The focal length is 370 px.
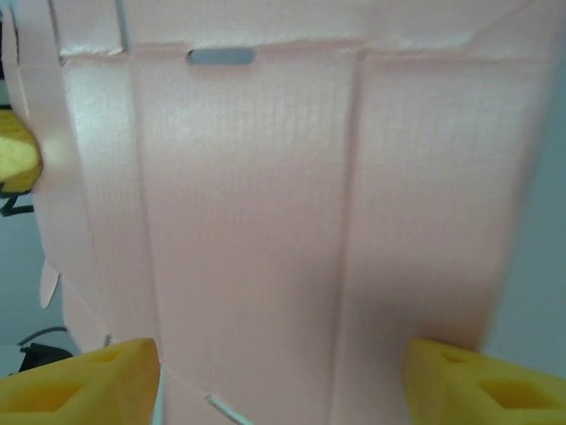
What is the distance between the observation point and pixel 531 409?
0.201ft

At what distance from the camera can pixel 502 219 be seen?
7.7 centimetres

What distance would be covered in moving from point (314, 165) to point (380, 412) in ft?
0.249

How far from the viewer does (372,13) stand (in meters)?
0.083

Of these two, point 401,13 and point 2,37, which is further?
point 2,37

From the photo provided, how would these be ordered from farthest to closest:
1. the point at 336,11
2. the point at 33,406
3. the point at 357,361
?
the point at 357,361
the point at 336,11
the point at 33,406

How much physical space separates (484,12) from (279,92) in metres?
0.053

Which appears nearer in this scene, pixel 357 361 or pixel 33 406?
pixel 33 406

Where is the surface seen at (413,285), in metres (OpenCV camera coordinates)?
(0.033, 0.018, 0.094)

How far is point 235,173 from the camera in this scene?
0.412ft

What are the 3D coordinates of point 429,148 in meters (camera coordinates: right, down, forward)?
(0.033, -0.014, 0.083)

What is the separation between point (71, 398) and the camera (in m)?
0.064

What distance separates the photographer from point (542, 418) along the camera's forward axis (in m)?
0.059

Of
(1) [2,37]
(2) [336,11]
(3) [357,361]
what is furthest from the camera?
(1) [2,37]

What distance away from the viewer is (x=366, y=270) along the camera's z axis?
10.1cm

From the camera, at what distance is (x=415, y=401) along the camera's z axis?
88mm

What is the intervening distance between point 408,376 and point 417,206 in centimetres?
4.3

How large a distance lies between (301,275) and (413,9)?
7.7cm

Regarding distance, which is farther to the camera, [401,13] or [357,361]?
[357,361]

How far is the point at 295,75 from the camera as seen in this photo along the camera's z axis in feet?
0.327

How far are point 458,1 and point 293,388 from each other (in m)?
0.125

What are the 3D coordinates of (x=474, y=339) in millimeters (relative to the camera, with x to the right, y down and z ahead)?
(46, 30, 88)
